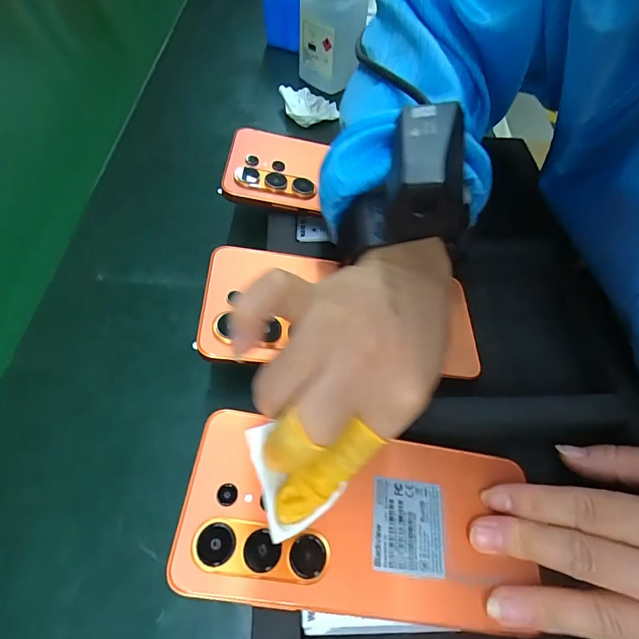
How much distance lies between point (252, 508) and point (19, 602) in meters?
0.132

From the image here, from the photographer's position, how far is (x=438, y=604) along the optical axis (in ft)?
0.567

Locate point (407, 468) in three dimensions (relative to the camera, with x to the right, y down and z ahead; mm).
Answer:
(45, 76, 199)

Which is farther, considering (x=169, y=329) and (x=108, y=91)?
(x=108, y=91)

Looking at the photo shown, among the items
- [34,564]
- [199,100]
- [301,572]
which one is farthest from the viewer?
[199,100]

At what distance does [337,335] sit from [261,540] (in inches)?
3.78

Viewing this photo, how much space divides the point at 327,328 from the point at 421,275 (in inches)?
2.46

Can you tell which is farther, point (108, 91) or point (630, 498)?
point (108, 91)

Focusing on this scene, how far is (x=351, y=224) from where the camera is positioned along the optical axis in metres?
0.238

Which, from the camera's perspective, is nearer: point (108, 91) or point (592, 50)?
point (592, 50)

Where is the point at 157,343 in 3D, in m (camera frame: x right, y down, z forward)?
(-0.111, 0.016, 0.267)

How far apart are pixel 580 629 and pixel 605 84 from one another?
248mm

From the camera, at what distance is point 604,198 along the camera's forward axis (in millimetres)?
230

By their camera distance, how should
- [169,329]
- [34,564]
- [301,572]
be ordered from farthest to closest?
[169,329] → [34,564] → [301,572]

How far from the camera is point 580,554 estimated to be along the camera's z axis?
0.166 metres

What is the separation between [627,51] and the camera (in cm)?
17.6

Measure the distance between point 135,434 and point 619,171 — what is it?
31.1 cm

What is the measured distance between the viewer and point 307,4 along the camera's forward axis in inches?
14.69

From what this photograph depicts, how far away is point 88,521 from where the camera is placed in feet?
0.686

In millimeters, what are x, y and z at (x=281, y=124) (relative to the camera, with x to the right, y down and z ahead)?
(-40, -201, 404)

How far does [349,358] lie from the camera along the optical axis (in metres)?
0.152

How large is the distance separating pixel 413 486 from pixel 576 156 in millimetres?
217

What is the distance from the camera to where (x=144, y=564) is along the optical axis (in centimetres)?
20.1
